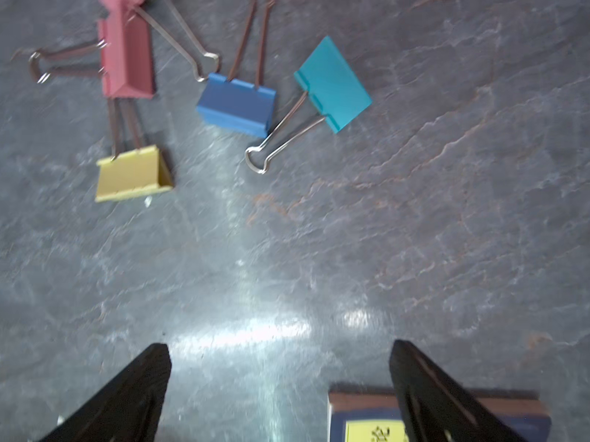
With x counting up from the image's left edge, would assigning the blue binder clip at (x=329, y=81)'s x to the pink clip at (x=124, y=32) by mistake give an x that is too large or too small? too large
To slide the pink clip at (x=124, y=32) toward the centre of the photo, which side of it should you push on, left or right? left
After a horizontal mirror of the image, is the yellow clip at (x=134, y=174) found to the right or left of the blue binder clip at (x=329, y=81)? right
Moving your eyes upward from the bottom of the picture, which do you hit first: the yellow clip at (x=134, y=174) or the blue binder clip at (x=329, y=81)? the yellow clip
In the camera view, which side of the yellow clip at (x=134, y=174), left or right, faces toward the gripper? right
